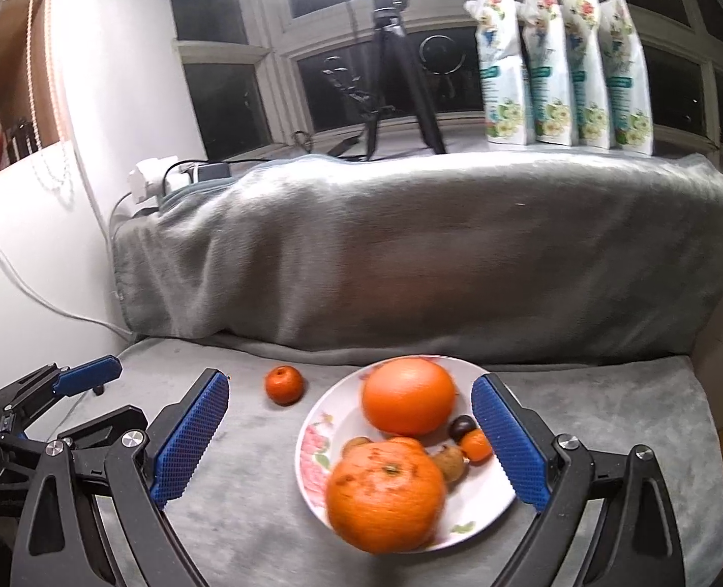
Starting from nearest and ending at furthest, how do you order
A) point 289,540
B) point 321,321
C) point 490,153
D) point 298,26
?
point 289,540, point 490,153, point 321,321, point 298,26

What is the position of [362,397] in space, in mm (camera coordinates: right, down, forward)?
(1, 82, 238)

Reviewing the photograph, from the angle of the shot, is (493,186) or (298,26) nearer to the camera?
(493,186)

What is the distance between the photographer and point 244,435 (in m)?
0.275

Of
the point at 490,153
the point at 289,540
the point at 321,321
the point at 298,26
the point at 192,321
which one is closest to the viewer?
the point at 289,540

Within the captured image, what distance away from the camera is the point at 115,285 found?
0.388 m

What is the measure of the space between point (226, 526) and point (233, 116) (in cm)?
97.5

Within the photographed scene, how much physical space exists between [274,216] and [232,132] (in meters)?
0.721

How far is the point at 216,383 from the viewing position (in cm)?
10.2

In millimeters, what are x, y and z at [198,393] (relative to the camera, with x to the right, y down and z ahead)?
(-55, 34, 91)

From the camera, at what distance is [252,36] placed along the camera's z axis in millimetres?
739

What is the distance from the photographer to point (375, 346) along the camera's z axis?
0.333 meters

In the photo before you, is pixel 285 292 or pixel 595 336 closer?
pixel 595 336

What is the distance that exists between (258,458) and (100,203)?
485 millimetres

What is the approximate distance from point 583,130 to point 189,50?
83.0 cm

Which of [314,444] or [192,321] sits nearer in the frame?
[314,444]

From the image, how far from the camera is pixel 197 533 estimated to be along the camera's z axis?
0.181 meters

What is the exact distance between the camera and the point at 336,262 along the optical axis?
0.886 feet

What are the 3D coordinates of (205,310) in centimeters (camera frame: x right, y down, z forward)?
(-19.1, 2.1, 35.2)

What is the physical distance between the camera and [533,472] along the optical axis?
65 millimetres

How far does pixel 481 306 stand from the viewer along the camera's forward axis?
0.265 m

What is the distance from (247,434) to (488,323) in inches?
10.13

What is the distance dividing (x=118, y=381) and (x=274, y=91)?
95.8 cm
